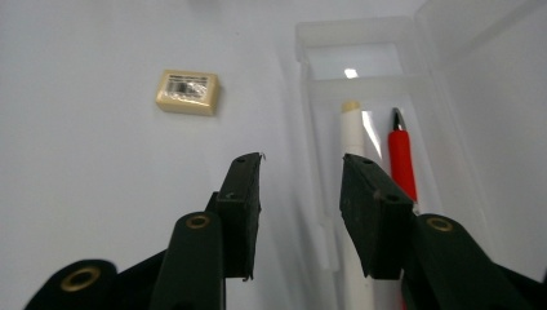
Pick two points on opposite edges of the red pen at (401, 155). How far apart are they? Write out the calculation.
Physical span ≈ 1.2 cm
Endpoints: (388, 157), (411, 154)
Apparent span = √((411 - 388)² + (157 - 154)²) = 23 px
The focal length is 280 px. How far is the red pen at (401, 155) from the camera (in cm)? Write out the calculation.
Distance from the camera = focal length · physical span / apparent span = 280 · 1.2 / 23 = 14.6 cm
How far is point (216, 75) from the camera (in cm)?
16.5
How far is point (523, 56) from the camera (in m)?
0.12
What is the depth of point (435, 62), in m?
0.16
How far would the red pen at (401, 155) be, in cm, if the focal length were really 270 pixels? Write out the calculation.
Distance from the camera = focal length · physical span / apparent span = 270 · 1.2 / 23 = 14.1 cm
